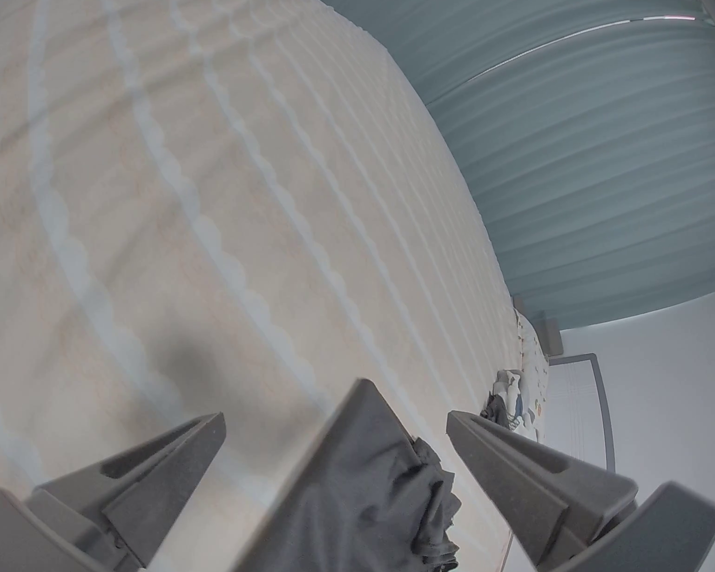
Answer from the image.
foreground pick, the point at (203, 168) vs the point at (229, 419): point at (229, 419)
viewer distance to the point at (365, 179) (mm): 302
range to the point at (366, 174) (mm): 307
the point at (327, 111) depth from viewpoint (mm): 281
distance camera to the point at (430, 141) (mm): 708
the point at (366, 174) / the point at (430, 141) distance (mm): 561
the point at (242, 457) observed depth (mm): 112
